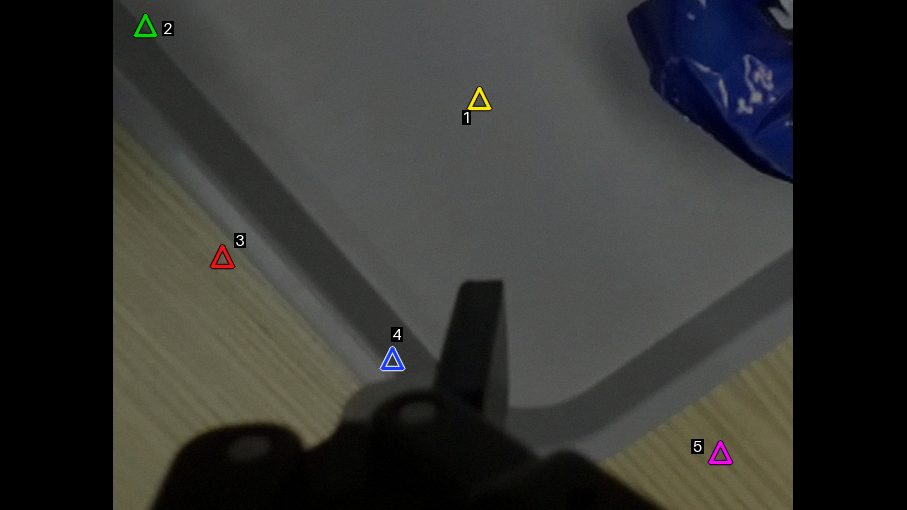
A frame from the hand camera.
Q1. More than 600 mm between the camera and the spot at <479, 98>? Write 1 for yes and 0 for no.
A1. 0

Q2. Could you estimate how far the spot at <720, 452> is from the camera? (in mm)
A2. 361

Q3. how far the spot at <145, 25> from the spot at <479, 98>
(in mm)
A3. 107

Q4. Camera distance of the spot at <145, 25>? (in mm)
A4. 315

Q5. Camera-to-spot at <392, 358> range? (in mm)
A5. 339

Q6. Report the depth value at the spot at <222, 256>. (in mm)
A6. 344

